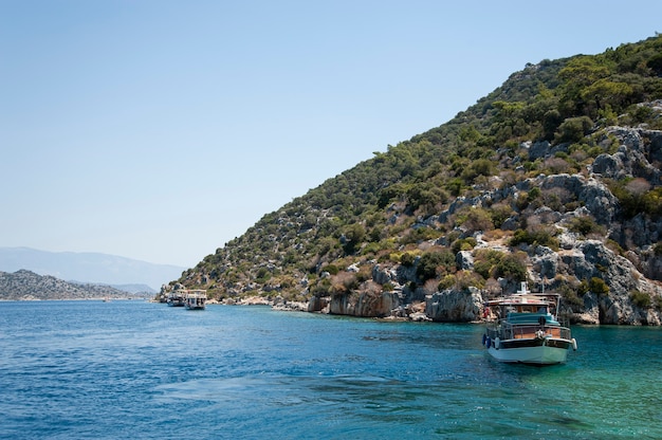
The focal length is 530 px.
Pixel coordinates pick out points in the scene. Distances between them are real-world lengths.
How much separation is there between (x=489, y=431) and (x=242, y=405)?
11.4 m

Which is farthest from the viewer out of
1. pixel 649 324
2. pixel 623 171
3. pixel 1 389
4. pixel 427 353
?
pixel 623 171

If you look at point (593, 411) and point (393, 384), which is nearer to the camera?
point (593, 411)

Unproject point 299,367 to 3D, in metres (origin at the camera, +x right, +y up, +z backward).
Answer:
(-2.10, -9.92, -35.69)

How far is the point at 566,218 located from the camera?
239ft

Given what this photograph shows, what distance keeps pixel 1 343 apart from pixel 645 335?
207 ft

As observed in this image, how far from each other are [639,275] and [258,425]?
5832cm

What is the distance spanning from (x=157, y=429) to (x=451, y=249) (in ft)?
209

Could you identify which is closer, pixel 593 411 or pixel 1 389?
pixel 593 411

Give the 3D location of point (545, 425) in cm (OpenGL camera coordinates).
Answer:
(850, -817, -2108)

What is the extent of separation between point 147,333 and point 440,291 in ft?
122

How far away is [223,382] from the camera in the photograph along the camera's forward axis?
3108 cm

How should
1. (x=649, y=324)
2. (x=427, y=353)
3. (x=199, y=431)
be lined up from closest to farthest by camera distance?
(x=199, y=431) → (x=427, y=353) → (x=649, y=324)

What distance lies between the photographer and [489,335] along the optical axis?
4075 cm

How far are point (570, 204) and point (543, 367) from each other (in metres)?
45.1

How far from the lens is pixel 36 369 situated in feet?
118

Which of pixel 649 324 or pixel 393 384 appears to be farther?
pixel 649 324

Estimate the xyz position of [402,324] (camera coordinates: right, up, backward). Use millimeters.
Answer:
(9003, -13138, -66938)

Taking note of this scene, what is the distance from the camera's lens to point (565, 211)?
7456 centimetres

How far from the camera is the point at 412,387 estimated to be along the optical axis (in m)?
28.7

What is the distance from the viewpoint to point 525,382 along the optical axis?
30312mm

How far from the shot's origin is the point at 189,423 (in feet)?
73.1

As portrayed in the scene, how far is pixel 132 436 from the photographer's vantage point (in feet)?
67.8
